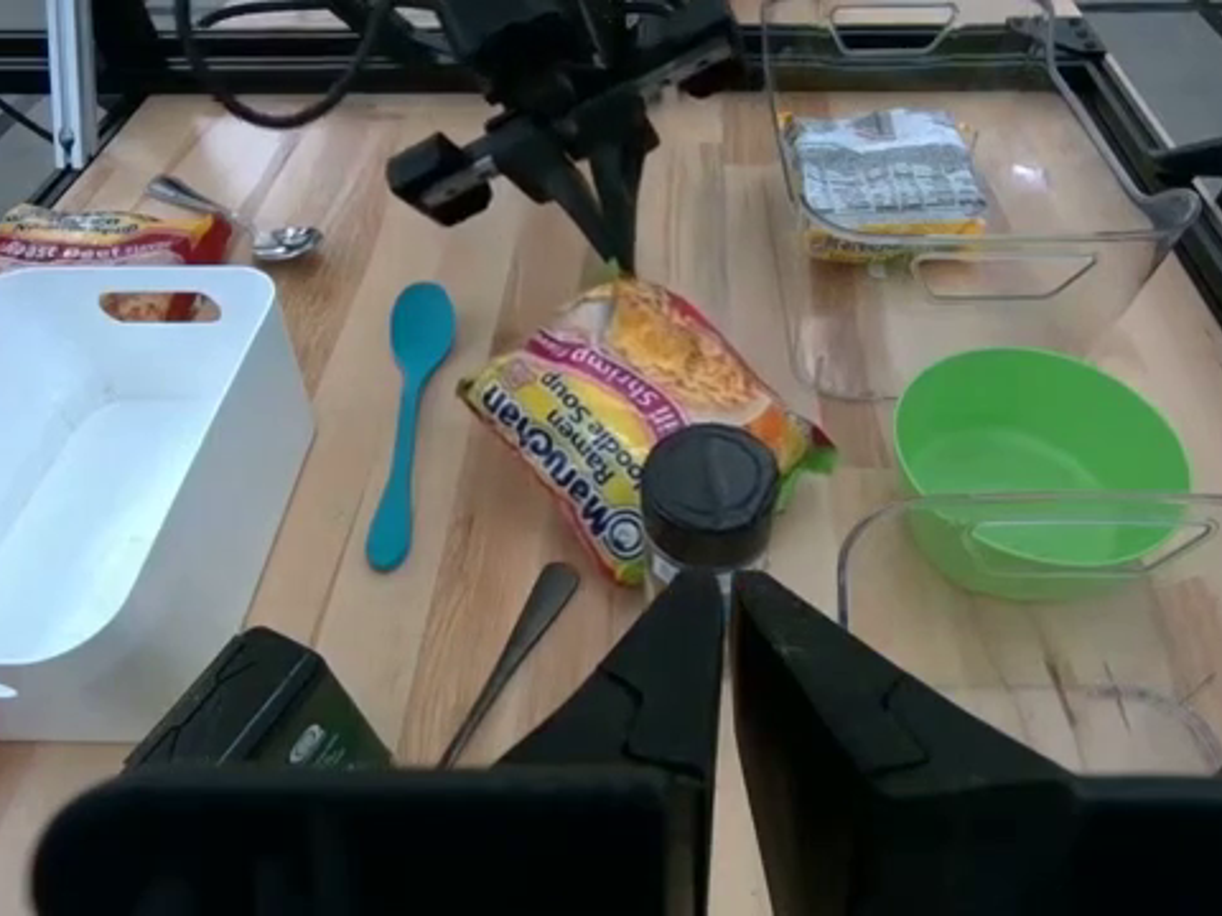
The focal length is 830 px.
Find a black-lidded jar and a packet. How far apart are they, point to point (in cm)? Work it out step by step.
Black-lidded jar: at (709, 487), depth ≈ 25.4 cm
Packet: at (630, 370), depth ≈ 36.8 cm
Difference in the image plane ≈ 5.6 cm
Depth difference = 36.8 - 25.4 = 11.4 cm
Straight-line distance = √(difference in the image plane² + depth difference²) = √(5.6² + 11.4²) = 12.7 cm
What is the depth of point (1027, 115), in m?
0.61
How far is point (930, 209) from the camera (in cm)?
46.2
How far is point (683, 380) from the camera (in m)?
0.37
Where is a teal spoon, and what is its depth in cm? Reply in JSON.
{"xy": [421, 319], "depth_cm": 45.4}
